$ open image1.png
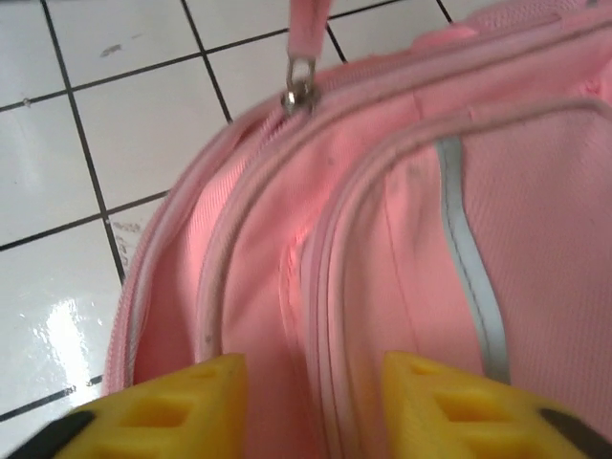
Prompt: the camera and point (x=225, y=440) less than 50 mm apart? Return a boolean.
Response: false

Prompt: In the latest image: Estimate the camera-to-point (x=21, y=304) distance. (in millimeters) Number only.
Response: 231

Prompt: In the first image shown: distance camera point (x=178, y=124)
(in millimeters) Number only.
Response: 269

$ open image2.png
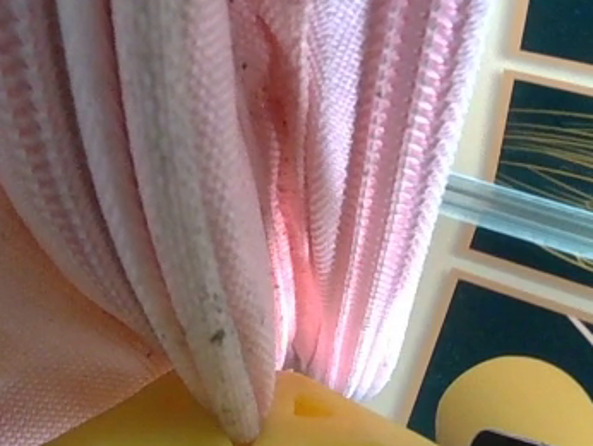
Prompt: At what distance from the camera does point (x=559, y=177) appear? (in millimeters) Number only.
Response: 800

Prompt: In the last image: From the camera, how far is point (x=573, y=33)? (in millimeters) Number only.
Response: 603

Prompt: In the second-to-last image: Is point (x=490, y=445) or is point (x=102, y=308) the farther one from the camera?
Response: point (x=102, y=308)

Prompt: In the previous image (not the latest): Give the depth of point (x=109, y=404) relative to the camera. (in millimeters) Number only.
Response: 67

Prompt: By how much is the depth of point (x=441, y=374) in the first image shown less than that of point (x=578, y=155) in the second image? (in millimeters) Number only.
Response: 676

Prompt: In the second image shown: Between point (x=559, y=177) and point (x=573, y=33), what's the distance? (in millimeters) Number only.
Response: 234

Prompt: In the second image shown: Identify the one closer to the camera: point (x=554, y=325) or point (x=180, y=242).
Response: point (x=180, y=242)

